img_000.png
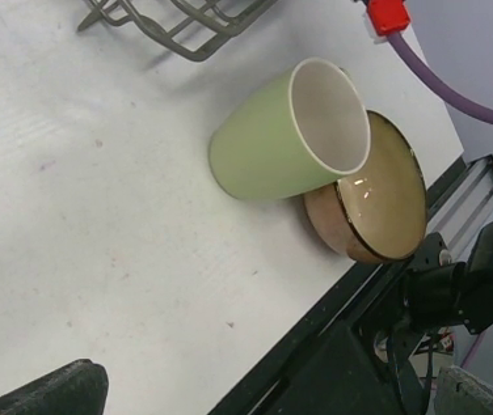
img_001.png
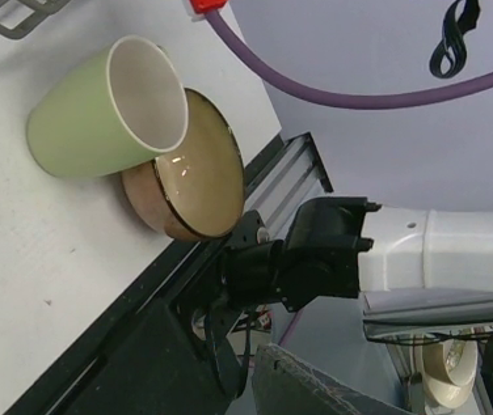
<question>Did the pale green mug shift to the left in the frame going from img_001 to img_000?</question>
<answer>no</answer>
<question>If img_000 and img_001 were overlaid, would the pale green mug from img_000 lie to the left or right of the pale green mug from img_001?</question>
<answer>right</answer>
